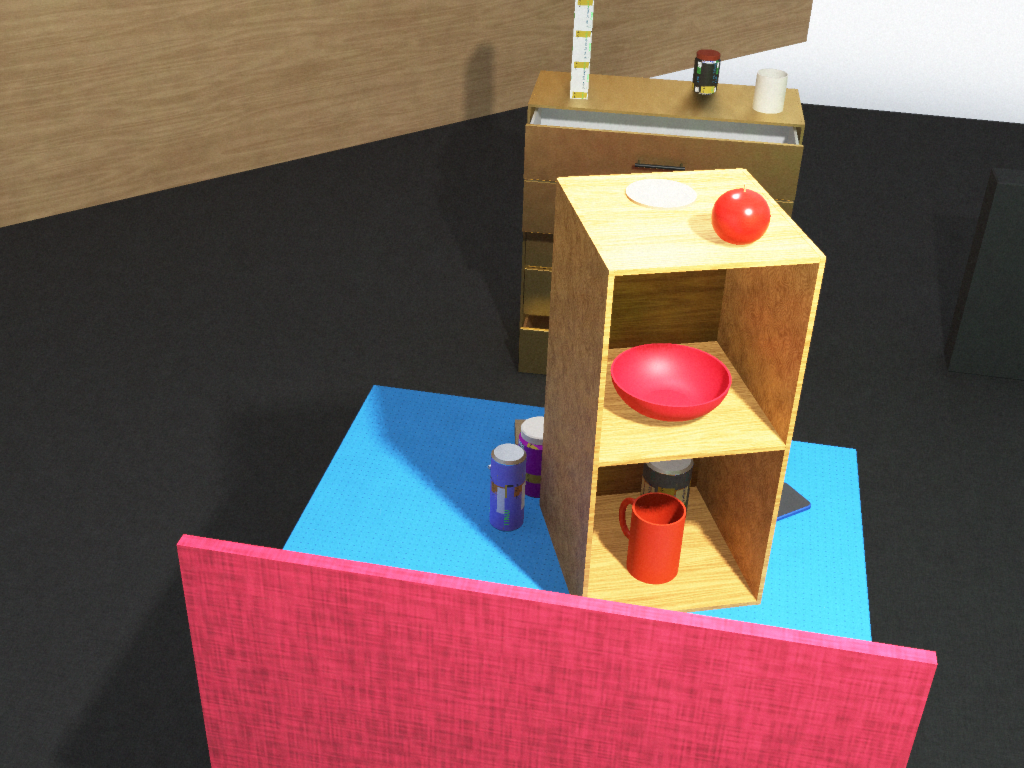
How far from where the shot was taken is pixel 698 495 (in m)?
1.918

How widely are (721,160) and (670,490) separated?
1.674 m

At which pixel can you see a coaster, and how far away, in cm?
[661, 194], 155.4 cm

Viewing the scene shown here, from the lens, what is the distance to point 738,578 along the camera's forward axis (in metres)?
1.752

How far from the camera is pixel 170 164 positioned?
486.4 cm

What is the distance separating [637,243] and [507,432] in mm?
694

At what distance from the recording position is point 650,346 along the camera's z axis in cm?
167.7

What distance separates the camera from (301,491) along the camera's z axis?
3232 mm

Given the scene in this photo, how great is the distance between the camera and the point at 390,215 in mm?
4750

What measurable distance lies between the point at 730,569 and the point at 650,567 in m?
0.134

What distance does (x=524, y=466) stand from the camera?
178.5 centimetres

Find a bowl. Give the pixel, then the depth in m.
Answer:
(670, 381), 1.676 m

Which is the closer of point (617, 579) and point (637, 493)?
point (617, 579)

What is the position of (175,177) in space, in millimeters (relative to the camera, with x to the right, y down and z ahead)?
(-1381, -847, 4903)

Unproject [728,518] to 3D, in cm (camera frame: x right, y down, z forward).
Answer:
(32.6, 20.3, 180.1)

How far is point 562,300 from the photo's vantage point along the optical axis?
162.2 centimetres

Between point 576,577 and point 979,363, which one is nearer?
point 576,577

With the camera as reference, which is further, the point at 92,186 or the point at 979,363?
the point at 92,186

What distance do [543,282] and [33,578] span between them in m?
1.669
